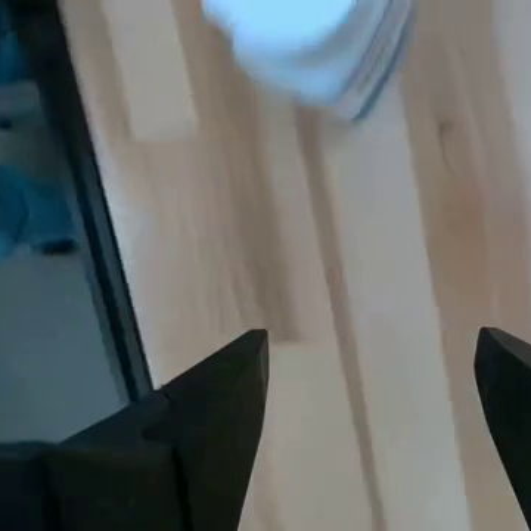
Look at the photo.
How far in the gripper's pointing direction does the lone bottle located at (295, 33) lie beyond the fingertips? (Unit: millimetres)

26

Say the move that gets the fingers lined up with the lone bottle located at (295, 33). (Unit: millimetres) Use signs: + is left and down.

19, -68

